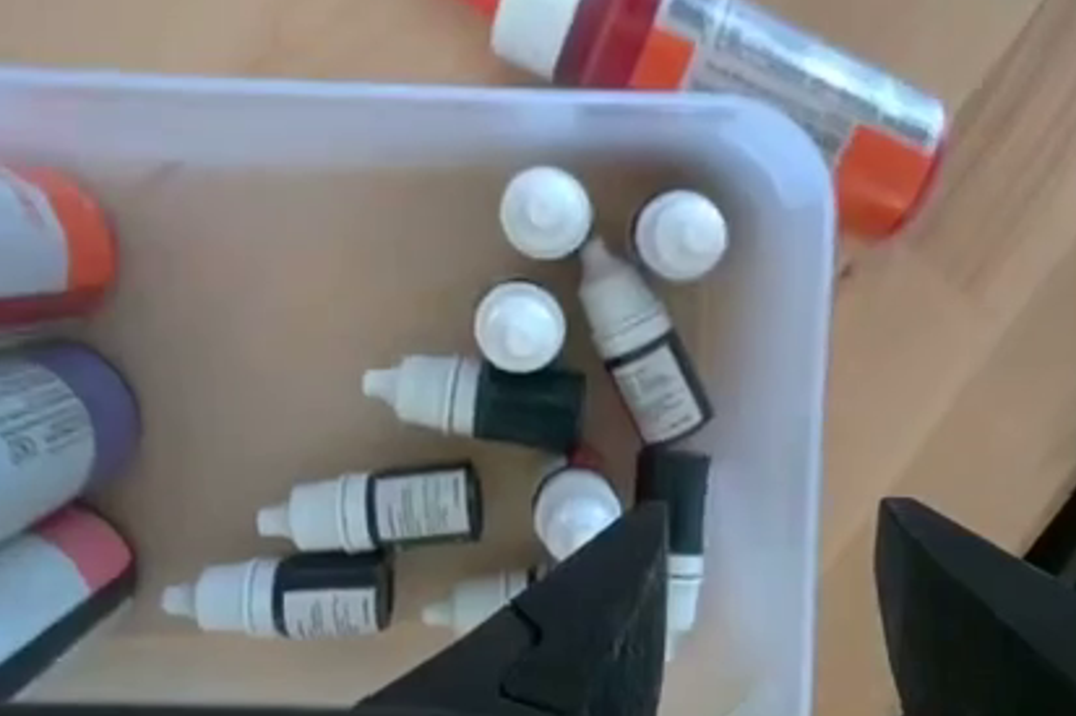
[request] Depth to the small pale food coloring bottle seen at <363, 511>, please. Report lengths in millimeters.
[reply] 184 millimeters
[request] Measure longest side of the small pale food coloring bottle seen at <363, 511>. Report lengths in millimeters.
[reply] 51 millimeters
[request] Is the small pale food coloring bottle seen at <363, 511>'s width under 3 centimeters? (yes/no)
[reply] yes
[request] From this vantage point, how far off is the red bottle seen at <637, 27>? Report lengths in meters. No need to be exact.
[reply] 0.16 meters
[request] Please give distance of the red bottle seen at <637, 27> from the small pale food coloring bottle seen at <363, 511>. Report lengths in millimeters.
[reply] 116 millimeters
